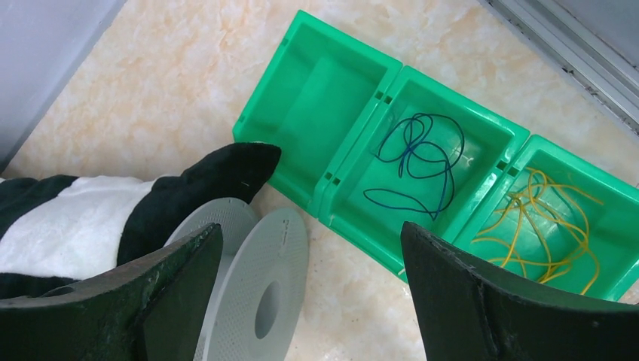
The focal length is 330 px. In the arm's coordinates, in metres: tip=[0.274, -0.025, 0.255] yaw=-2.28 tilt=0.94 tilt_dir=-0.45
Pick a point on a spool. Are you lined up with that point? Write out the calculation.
Spool: at (254, 308)
Going straight down, the gripper lands at: (383, 206)
Error right in the picture ≈ -0.091 m
Error up in the picture ≈ -0.084 m
Picture right, in the arm's axes = (cos(yaw), sin(yaw)) = (cos(-2.28), sin(-2.28)) = (-0.651, -0.759)
Picture up, in the arm's axes = (-sin(yaw), cos(yaw)) = (0.759, -0.651)
Move = error right * picture right + error up * picture up = -0.091 * (-0.651, -0.759) + (-0.084) * (0.759, -0.651) = (-0.005, 0.124) m
Target = tip + move = (0.274, -0.025) + (-0.005, 0.124) = (0.269, 0.099) m
Length of the move = sqrt((-0.005)^2 + 0.124^2) = 0.124 m
Lined up (within 0.02 m)? 0.124 >= 0.02, so no
